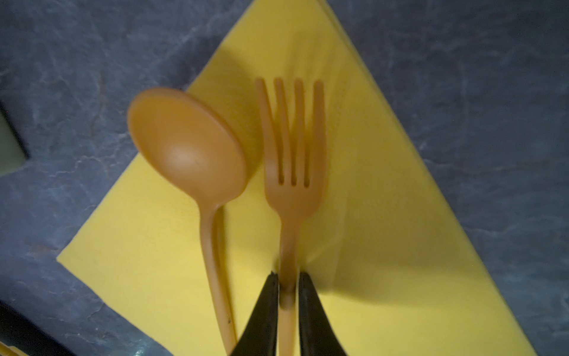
<question>What's the depth of the orange plastic spoon at <187, 144> in this frame?</question>
<answer>6.6 cm</answer>
<question>Estimate how far from the lens the orange plastic fork at <292, 198> is.</question>
<answer>7.2 cm</answer>
<question>i need the depth for the spot at <506, 273></question>
<answer>7.5 cm</answer>
<question>Is the spot at <219, 25> less than 10 cm away from where the picture was taken?</question>
<answer>yes</answer>
<question>Which is closer to the camera if you compare the spot at <276, 282> and the spot at <367, 106>?</question>
<answer>the spot at <367, 106></answer>
